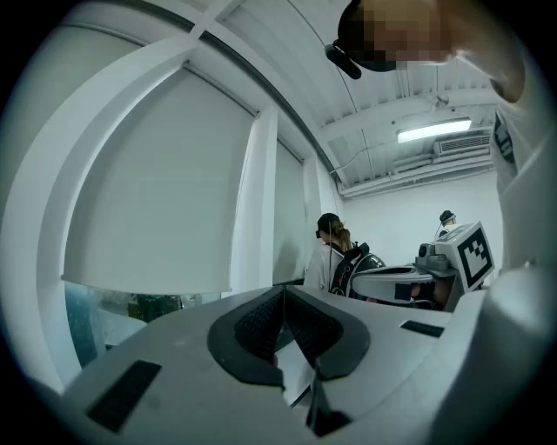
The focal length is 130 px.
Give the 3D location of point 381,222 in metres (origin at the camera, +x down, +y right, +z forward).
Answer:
(0.013, 1.997, 2.225)

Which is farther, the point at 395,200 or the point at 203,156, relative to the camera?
the point at 395,200

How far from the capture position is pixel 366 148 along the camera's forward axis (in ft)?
5.64

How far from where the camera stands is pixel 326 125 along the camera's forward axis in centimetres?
140.8

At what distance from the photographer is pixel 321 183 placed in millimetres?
1577

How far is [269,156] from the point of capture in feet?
2.56

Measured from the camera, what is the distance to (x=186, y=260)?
48.3cm

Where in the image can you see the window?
(113, 309)

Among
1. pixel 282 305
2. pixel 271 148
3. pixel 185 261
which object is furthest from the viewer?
pixel 271 148

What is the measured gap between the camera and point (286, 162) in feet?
4.36

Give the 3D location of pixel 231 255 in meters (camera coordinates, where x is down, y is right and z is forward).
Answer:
(0.185, -0.265, 0.664)

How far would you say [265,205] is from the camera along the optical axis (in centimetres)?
67.3

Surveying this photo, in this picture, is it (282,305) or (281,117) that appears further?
(281,117)

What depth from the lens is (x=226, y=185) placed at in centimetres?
71.1

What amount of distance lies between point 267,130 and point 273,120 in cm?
18.0

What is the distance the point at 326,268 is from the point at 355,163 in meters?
2.23

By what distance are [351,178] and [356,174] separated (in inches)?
6.73

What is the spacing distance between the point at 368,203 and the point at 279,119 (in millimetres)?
2373
